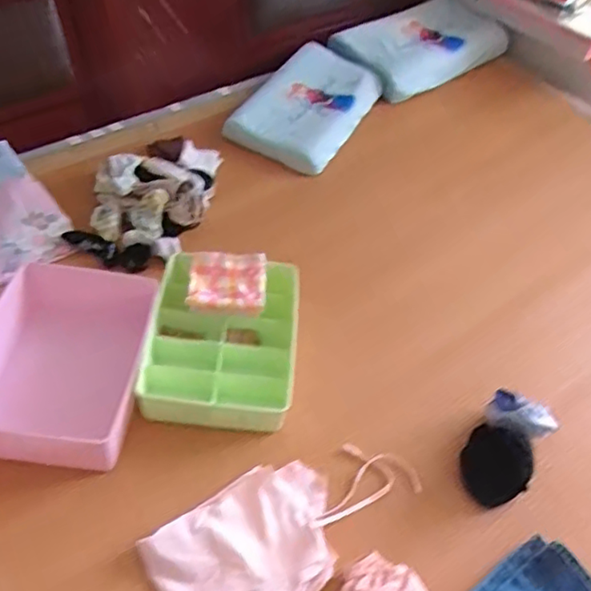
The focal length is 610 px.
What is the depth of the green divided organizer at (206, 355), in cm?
103.5
